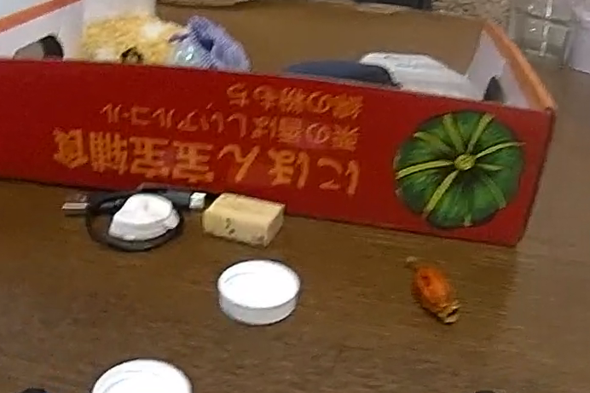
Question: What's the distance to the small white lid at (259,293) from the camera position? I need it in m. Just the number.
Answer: 0.241

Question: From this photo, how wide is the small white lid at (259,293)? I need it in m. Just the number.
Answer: 0.030

